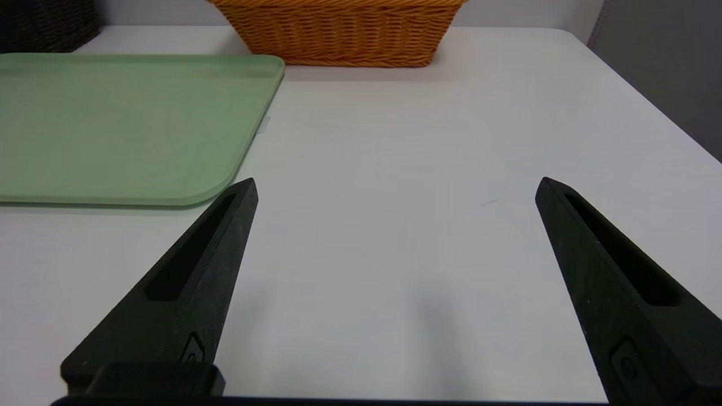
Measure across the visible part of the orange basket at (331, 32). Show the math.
Physical size ≈ 23.7 cm
Edges: (238, 33), (444, 33)
Size in pixels = 444 − 238 = 206 px
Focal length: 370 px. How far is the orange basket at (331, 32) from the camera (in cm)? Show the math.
Distance from the camera = focal length × physical size / size in pixels = 370 × 23.7 / 206 = 42.6 cm
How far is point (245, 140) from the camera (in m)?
0.315
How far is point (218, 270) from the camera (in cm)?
8.8
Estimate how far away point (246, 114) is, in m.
0.358
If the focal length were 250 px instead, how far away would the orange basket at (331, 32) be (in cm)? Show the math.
Distance from the camera = focal length × physical size / size in pixels = 250 × 23.7 / 206 = 28.8 cm
